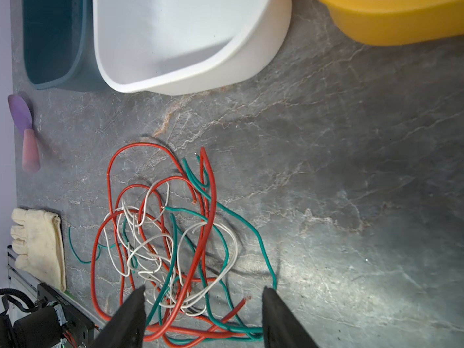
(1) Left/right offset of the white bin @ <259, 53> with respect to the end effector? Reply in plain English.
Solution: I'd say 0.038 m to the right.
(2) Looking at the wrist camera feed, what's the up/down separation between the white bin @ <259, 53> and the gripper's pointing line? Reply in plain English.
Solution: A correction of 0.089 m up.
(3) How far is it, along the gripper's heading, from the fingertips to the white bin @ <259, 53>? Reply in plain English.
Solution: Roughly 0.097 m.
